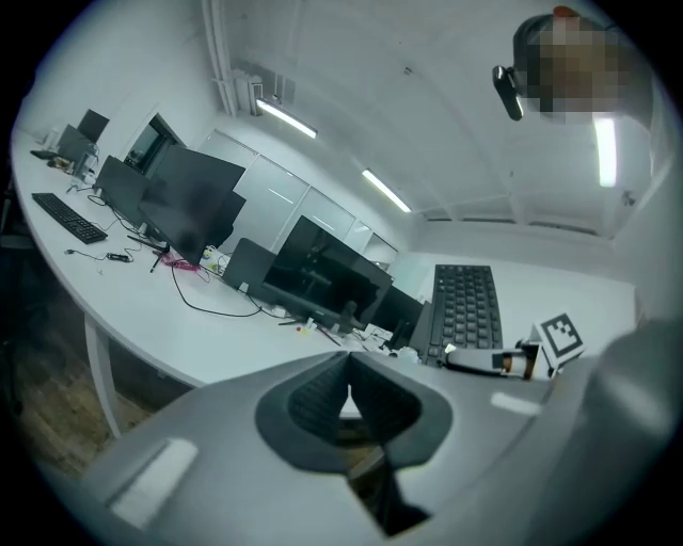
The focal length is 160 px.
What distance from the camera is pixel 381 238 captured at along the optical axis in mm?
3892

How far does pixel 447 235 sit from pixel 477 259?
3.521 feet

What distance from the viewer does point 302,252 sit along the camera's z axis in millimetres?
704

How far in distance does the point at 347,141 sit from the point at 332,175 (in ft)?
2.620

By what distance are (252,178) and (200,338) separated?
336.1cm

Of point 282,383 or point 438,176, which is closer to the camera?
point 282,383

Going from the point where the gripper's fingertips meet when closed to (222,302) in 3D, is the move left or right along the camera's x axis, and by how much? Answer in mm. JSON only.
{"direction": "left", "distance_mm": 490}

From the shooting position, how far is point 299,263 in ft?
2.322

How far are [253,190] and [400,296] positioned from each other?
3.151 meters

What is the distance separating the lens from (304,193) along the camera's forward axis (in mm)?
3047

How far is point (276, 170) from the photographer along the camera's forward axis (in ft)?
9.111

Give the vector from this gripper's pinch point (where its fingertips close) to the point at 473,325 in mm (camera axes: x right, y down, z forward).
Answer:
(214, 40, 116)

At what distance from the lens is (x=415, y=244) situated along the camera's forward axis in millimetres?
4114

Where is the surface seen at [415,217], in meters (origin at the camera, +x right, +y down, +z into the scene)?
(2.023, -1.561, 4.212)

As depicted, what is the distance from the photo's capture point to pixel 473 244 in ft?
9.186

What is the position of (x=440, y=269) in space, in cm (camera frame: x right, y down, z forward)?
(22.7, -0.6, 34.8)

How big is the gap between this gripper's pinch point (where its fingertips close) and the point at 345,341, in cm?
86.2

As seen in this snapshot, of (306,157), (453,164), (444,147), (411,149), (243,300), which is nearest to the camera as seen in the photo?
(243,300)

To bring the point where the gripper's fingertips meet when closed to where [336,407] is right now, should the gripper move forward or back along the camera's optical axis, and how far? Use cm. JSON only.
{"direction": "back", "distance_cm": 2.3}

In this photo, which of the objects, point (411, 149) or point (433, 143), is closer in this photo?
point (433, 143)

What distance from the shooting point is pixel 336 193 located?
3319 millimetres

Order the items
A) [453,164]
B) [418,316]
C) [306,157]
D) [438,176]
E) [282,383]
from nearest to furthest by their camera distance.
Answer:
[282,383] < [418,316] < [453,164] < [438,176] < [306,157]

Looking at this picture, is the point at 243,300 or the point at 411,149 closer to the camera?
the point at 243,300

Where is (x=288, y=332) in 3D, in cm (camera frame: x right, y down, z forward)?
(-24.0, 26.2, 65.1)

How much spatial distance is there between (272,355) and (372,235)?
12.190ft

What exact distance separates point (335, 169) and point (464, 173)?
8.493 ft

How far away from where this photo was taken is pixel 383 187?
275.6 centimetres
